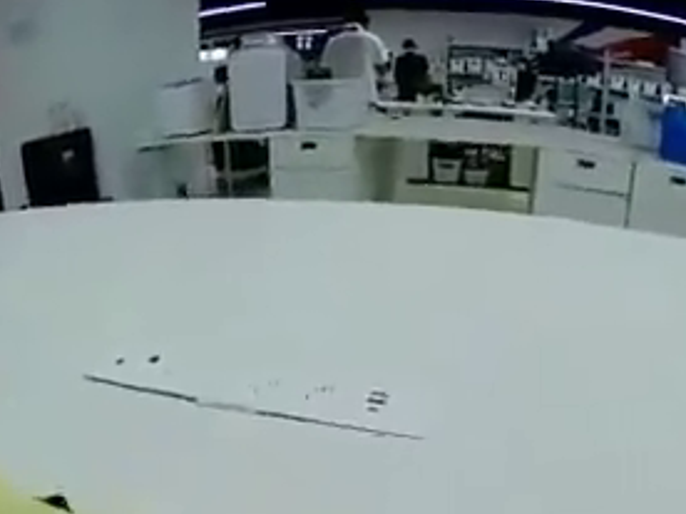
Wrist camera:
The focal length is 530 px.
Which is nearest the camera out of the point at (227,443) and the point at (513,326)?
the point at (227,443)

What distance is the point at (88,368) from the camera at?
around 16.5 in

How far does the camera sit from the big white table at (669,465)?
around 10.7 in

